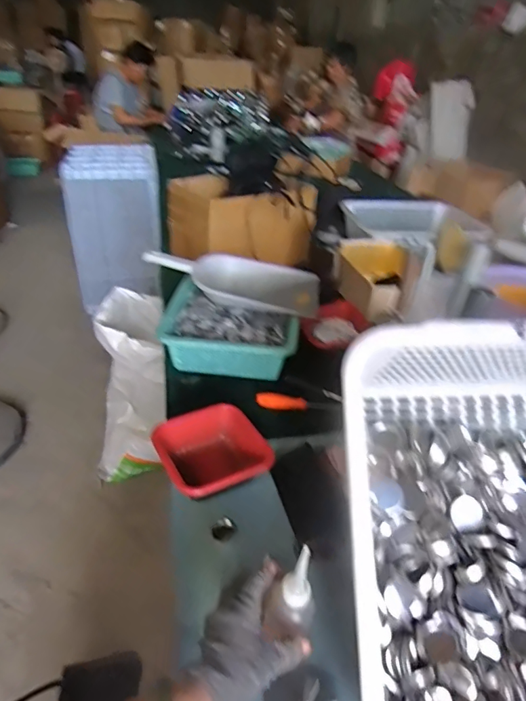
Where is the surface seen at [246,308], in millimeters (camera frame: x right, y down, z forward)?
(-36, -91, 1033)

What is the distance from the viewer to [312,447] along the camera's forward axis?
78.7 cm

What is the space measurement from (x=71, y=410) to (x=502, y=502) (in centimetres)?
154.1

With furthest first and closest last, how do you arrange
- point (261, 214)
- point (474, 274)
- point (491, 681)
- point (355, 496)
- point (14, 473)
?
point (14, 473), point (261, 214), point (474, 274), point (491, 681), point (355, 496)

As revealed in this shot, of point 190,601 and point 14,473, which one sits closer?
point 190,601

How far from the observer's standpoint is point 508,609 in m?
0.47

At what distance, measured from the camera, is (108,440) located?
1.56 m

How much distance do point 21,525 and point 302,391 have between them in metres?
1.02

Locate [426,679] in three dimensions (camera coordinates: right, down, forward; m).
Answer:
(0.152, 0.306, 0.443)

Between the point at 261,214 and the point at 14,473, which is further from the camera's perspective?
the point at 14,473

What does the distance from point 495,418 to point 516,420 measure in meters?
0.03

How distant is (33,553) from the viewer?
4.443ft

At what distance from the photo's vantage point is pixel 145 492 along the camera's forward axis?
149.2 centimetres

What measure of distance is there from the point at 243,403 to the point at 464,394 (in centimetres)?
48.6

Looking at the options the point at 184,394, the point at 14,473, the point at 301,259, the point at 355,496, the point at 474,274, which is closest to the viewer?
the point at 355,496

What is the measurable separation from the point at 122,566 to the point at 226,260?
0.91m

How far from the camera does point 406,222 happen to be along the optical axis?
1634 mm

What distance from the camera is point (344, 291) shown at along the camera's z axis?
4.095 feet

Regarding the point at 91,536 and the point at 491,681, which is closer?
the point at 491,681

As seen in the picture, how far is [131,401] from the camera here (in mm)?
1444

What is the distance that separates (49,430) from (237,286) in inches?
40.95

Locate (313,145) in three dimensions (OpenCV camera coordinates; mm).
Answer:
(280, -1139, 2641)

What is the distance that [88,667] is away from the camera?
434mm
